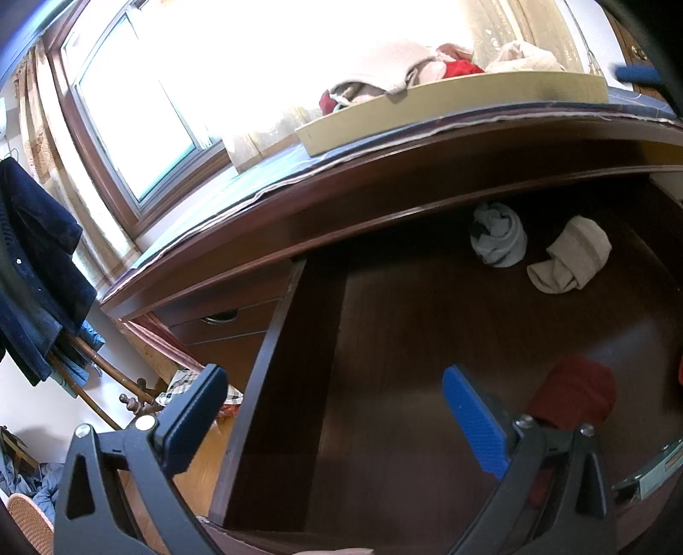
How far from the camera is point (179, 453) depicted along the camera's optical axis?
0.060 metres

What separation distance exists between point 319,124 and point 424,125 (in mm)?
110

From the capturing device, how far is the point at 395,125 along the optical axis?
193mm

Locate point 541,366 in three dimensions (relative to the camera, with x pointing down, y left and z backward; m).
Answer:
(0.058, -0.161, -0.150)

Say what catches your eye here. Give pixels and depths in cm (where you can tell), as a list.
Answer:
- dark red roll (576, 395)
- flat yellowish tray (427, 107): 16.9 cm
- open drawer (427, 363): 20.2 cm
- beige roll (568, 256)
- grey roll (497, 235): 22.8 cm

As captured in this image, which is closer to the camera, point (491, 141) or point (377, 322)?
point (491, 141)

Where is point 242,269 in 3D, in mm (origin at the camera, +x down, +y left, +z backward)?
(-22, 93, -254)

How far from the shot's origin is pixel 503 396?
15.1cm

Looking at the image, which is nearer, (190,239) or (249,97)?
(190,239)

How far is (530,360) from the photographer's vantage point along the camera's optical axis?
158mm

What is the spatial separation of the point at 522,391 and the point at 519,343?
4.5 centimetres

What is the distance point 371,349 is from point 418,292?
0.082 meters

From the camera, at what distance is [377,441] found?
0.557 ft

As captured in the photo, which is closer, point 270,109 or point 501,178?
point 501,178

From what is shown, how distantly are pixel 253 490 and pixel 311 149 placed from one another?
0.935ft

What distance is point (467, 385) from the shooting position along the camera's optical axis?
3.26 inches

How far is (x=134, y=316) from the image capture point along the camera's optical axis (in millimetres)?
363

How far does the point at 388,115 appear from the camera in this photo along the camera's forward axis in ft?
0.615
